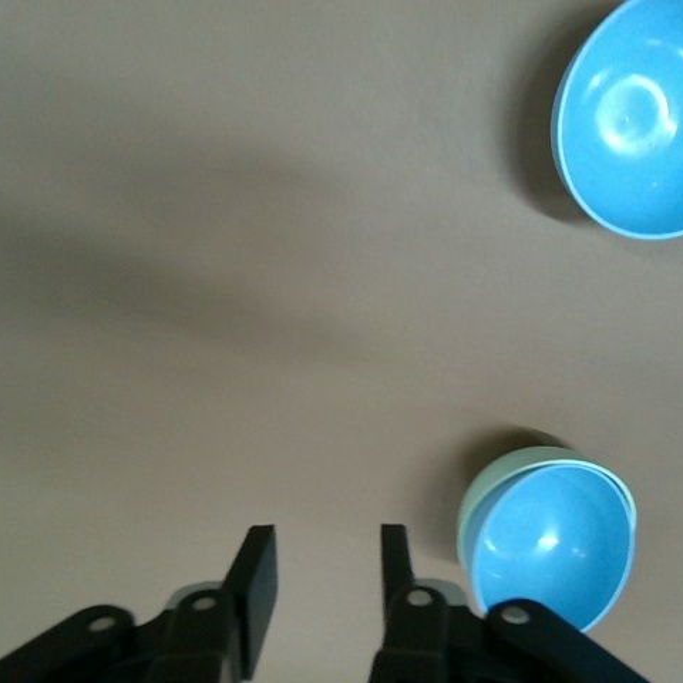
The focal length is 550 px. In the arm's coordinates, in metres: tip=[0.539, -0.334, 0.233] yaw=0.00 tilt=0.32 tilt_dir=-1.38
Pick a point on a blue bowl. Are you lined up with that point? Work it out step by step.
Blue bowl: pixel (673, 103)
Where the gripper would land: (325, 302)
Gap right in the image ~ 0.225 m
Gap up in the image ~ 0.125 m
Image right, in the arm's axes = (cos(yaw), sin(yaw)) = (cos(0.00), sin(0.00)) = (1.000, 0.000)
Image up, in the arm's axes = (-sin(yaw), cos(yaw)) = (0.000, 1.000)
Move = gap right * image right + gap up * image up = 0.225 * (1.000, 0.000) + 0.125 * (0.000, 1.000) = (0.225, 0.125) m
Goal = tip + move = (0.539, -0.334) + (0.225, 0.125) = (0.764, -0.209) m
Distance to move = sqrt(0.225**2 + 0.125**2) = 0.257 m
Lined up (within 0.02 m)? 0.257 >= 0.02, so no
